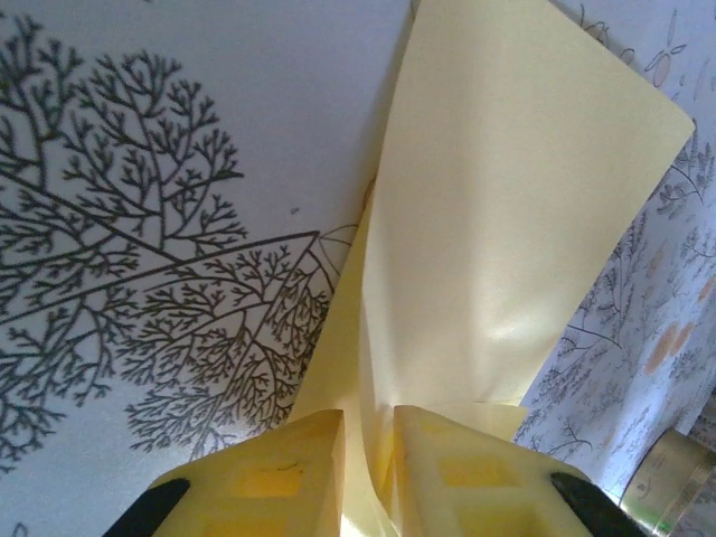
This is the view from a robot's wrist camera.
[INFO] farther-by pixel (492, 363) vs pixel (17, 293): 3.3 in
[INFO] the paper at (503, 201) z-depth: 4.3 in
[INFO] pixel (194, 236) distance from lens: 2.5 in
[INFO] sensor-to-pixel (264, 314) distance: 3.0 in
